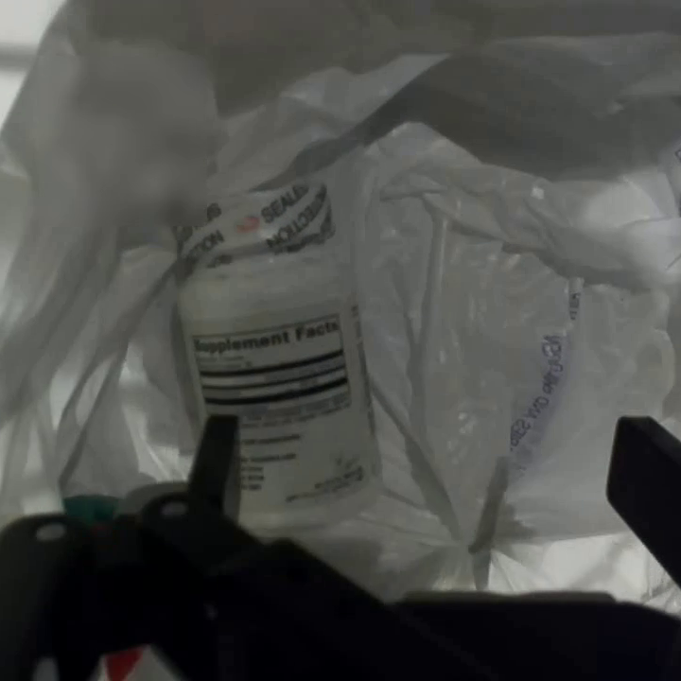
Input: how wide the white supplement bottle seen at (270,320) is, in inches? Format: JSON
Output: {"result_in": 1.6}
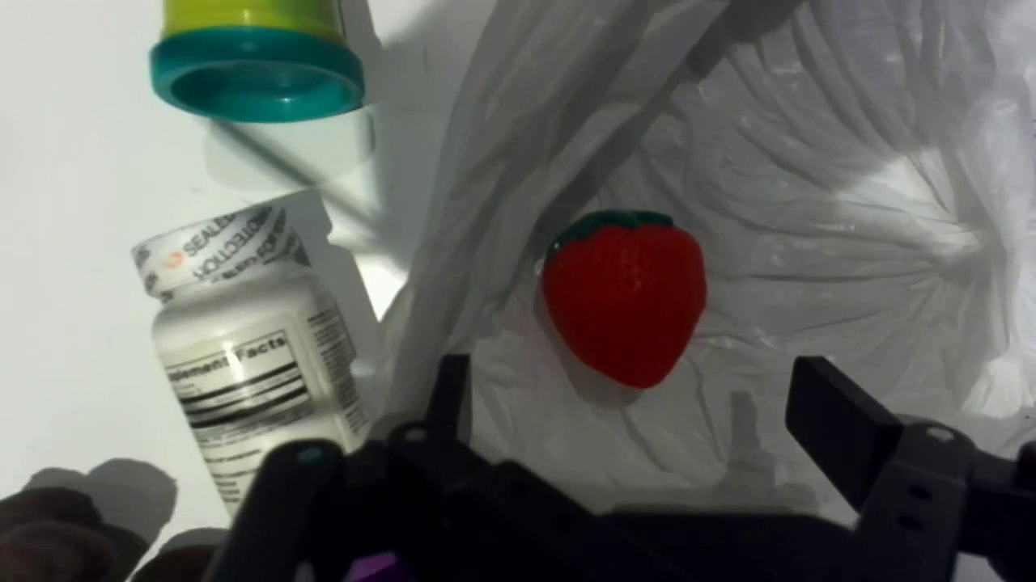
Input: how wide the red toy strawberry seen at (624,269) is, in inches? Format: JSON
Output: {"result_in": 1.8}
